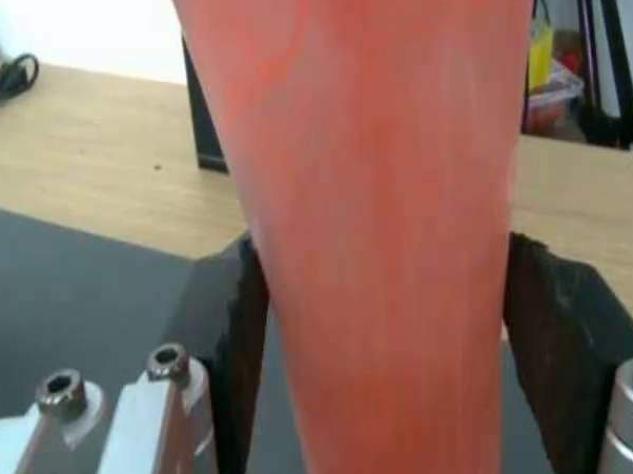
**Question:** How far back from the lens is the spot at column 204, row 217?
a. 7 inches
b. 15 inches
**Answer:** b

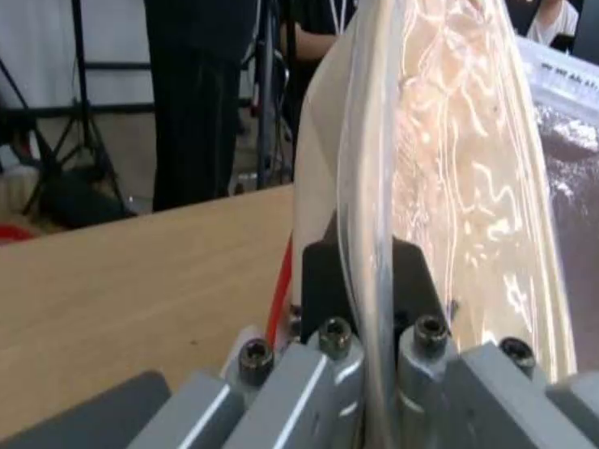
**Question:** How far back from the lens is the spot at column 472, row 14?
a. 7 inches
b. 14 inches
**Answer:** a

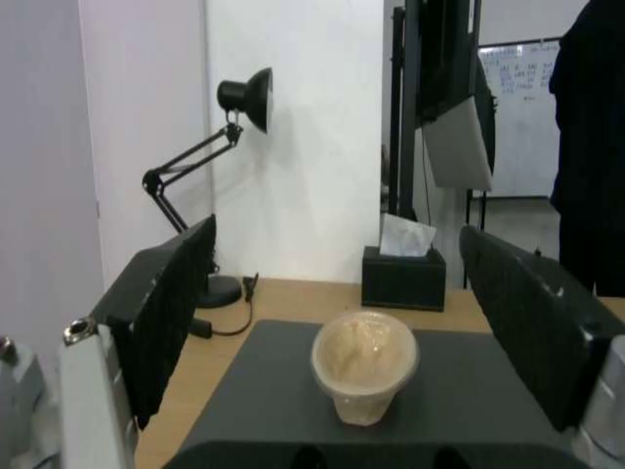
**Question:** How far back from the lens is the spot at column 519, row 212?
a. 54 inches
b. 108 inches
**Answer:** b

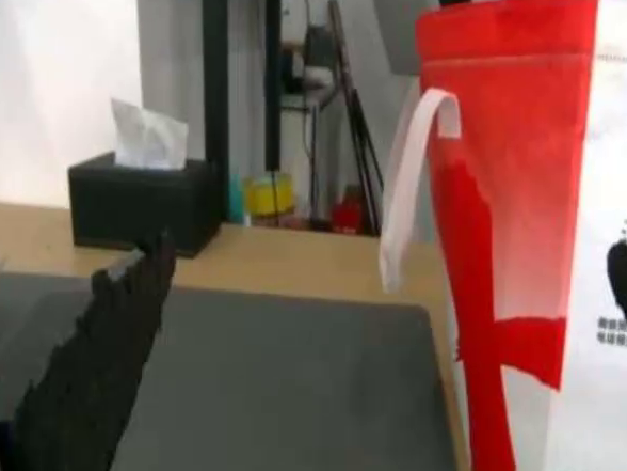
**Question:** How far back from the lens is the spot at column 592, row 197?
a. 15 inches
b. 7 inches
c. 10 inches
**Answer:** c

